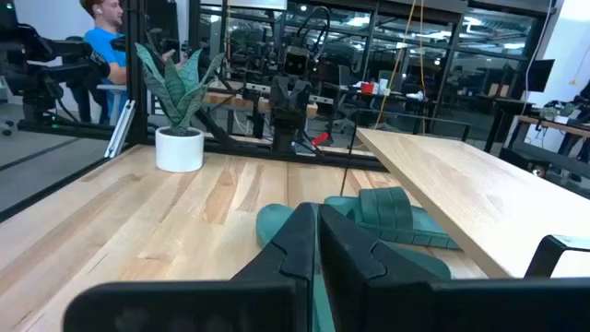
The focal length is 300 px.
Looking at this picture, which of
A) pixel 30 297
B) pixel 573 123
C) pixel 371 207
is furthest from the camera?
pixel 573 123

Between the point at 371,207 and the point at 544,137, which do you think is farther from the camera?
the point at 544,137

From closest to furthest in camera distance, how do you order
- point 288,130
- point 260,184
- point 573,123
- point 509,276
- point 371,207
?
1. point 509,276
2. point 371,207
3. point 260,184
4. point 288,130
5. point 573,123

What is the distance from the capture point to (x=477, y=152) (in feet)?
1.565

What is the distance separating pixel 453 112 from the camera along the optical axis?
459.5 cm

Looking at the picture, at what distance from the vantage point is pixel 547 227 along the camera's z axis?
242mm

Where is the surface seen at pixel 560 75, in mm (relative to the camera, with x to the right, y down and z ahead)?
(3623, -1195, 4029)

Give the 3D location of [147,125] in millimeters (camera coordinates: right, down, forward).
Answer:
(-364, -93, 741)

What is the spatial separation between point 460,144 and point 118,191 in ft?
1.931

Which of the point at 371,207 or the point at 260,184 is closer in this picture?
the point at 371,207

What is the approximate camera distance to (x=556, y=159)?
2.877m

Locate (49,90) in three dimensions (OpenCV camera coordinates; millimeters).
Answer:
(-594, -176, 721)

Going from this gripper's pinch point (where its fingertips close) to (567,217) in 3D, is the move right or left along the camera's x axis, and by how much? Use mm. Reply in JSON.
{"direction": "right", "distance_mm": 237}

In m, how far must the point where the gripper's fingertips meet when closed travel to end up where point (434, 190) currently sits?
0.215

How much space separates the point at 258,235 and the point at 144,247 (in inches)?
5.73

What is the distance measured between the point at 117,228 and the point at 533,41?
221.93 inches

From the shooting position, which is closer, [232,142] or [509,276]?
[509,276]

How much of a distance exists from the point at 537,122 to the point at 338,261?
3.949 meters

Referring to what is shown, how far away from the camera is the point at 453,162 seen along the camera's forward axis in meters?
0.391

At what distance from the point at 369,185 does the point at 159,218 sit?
17.58 inches

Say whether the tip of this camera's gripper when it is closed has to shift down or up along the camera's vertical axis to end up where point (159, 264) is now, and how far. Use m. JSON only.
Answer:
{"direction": "down", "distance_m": 0.101}

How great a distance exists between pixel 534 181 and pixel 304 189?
374 mm

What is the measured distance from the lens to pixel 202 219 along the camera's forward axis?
1.506 ft

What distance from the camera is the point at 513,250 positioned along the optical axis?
20.1 cm

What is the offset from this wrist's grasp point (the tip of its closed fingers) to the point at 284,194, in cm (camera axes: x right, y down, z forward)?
(-2.9, 4.1, 47.7)

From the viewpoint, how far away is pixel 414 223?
460mm

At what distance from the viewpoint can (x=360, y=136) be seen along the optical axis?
0.495 metres
